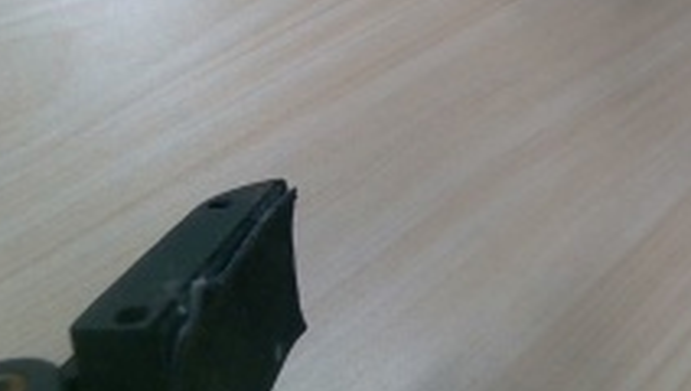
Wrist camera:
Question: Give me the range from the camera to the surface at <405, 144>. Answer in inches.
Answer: The depth is 7.1 in.

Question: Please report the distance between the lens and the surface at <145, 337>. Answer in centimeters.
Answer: It's about 6.6 cm away.

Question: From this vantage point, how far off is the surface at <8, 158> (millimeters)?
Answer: Roughly 179 mm from the viewpoint.

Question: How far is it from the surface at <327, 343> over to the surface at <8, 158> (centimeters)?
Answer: That's roughly 8.8 cm.

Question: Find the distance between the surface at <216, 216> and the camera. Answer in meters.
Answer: Approximately 0.088 m.

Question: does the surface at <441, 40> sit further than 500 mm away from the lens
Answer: no

